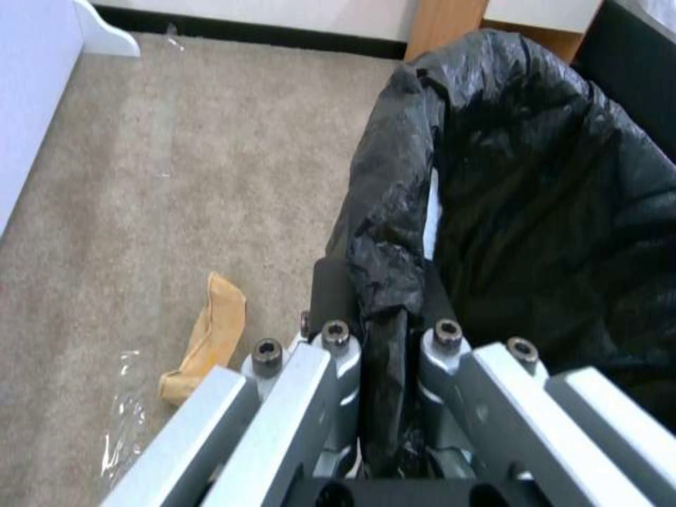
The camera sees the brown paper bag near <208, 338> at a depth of 55.0 cm.
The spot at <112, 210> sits 69.6 cm from the camera.
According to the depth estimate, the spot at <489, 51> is 16.8 cm from the camera.
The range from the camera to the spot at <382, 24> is 122.6 cm.
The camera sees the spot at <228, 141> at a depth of 87.6 cm.
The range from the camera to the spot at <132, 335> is 57.4 cm.
